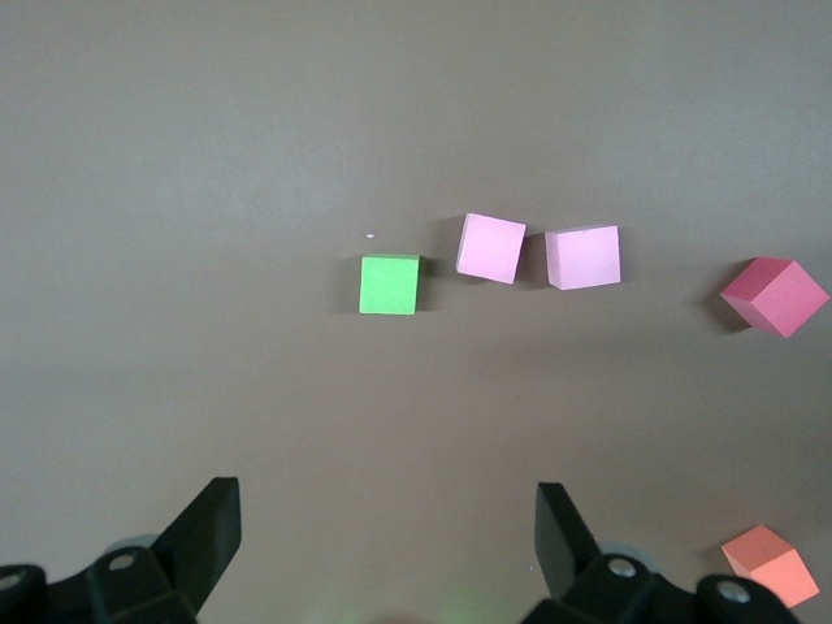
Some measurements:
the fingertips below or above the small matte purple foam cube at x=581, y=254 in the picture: below
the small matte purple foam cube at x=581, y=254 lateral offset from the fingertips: 179 mm right
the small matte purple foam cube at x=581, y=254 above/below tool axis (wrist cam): 96 mm up
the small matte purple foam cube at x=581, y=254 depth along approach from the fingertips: 373 mm
